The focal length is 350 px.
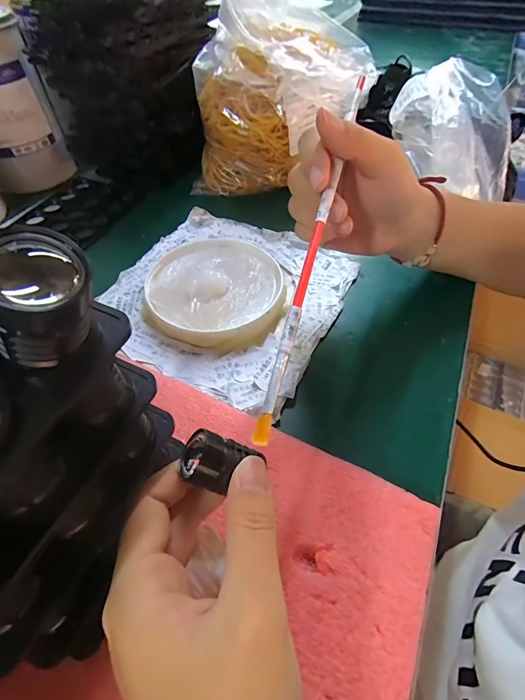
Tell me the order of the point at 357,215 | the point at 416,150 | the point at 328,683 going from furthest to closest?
the point at 416,150, the point at 357,215, the point at 328,683

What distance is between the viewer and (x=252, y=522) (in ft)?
0.429

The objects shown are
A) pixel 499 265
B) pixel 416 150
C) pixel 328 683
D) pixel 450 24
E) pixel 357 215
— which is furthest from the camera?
pixel 450 24

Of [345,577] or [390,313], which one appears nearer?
[345,577]

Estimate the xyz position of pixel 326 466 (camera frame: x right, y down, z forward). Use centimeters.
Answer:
(4.0, 7.2, 21.8)

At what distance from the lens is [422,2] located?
927 millimetres

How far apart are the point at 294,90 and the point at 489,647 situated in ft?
1.549

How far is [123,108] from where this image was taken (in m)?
0.377

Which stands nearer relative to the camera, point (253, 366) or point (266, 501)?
point (266, 501)

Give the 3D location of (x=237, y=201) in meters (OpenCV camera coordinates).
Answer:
(-0.030, -0.181, 0.425)

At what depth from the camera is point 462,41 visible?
2.716 feet

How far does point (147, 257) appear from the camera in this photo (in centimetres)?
35.3

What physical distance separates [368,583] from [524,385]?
84.4 cm

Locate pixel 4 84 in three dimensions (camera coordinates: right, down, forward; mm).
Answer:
(-262, -270, 356)

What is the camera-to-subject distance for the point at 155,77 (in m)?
0.375

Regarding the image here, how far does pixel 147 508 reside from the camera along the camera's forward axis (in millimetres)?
147

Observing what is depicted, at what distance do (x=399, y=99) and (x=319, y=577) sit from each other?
1.697ft

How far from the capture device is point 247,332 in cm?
28.1

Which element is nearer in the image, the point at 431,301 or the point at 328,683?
the point at 328,683

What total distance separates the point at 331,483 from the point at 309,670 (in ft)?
0.283

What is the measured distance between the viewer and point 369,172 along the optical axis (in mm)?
208

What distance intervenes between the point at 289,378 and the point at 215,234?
202mm

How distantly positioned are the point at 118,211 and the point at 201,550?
0.385 metres
